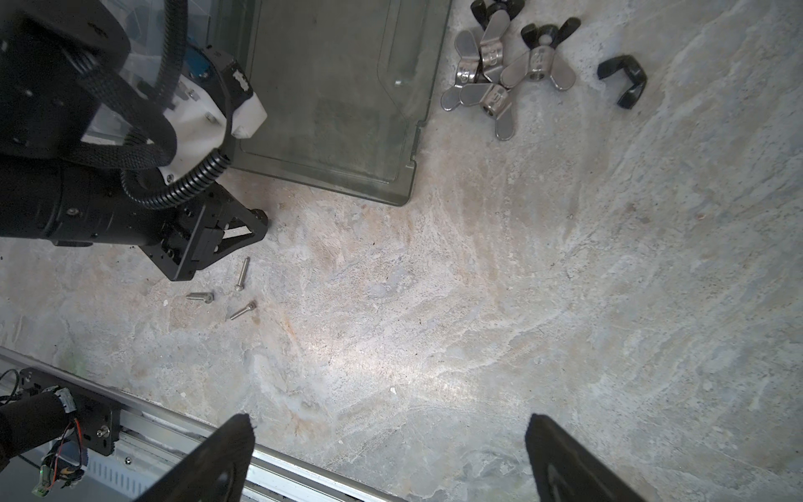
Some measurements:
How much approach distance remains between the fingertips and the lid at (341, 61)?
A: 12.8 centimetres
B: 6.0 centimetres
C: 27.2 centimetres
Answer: C
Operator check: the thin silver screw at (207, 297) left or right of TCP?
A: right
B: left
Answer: B
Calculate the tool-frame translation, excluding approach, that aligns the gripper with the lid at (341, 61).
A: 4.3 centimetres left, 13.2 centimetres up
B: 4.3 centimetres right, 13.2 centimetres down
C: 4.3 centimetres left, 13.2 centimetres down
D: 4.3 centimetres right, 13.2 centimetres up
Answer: A
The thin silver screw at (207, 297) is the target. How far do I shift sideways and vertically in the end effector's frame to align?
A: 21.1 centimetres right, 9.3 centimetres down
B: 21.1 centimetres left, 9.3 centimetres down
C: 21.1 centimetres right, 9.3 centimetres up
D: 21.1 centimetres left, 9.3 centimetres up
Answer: B
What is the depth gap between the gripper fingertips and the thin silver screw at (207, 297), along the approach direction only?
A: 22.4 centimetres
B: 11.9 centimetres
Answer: A
